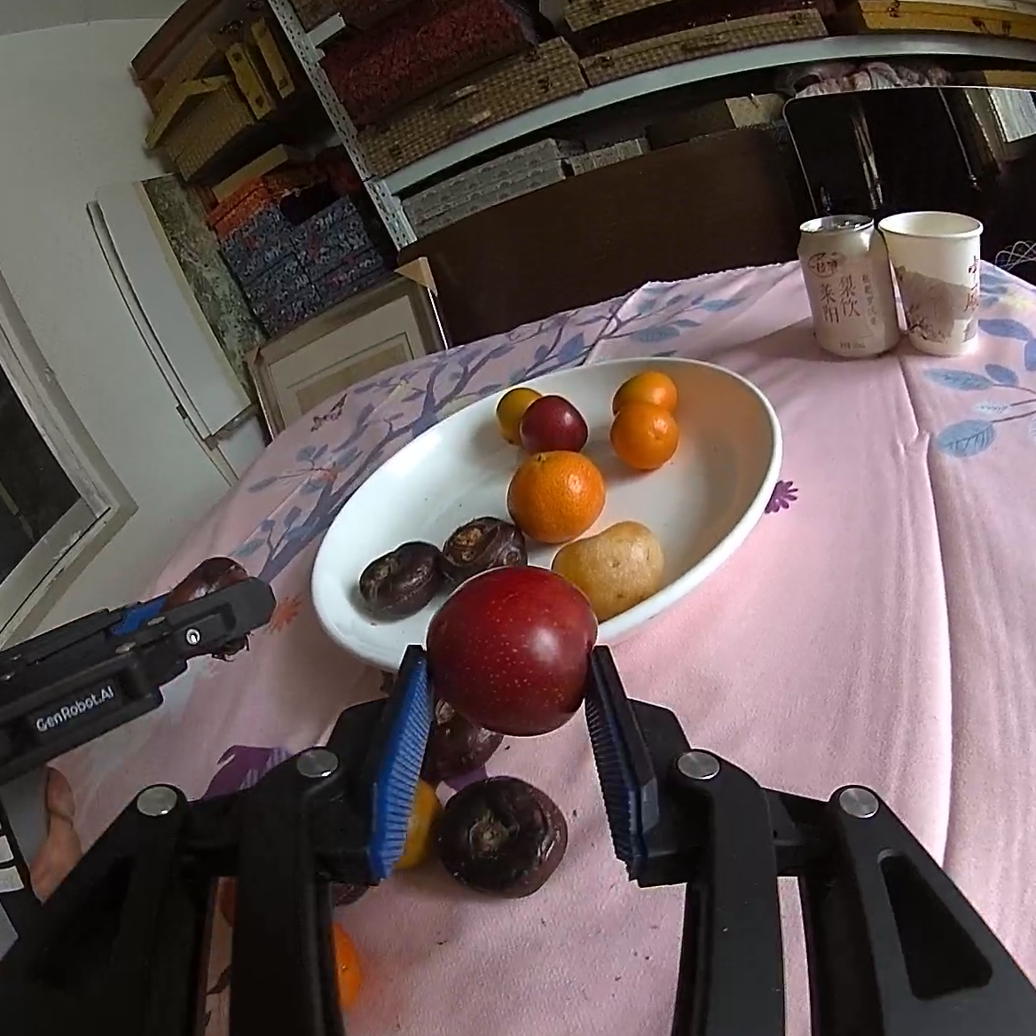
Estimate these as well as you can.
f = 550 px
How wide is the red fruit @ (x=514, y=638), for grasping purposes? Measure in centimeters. 3.6 centimeters
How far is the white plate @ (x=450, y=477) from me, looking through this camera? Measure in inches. 14.5 inches
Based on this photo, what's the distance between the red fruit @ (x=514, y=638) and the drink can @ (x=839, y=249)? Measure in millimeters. 317 millimeters
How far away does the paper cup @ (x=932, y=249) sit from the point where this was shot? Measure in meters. 0.214 meters
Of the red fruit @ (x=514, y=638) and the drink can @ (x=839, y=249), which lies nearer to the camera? the red fruit
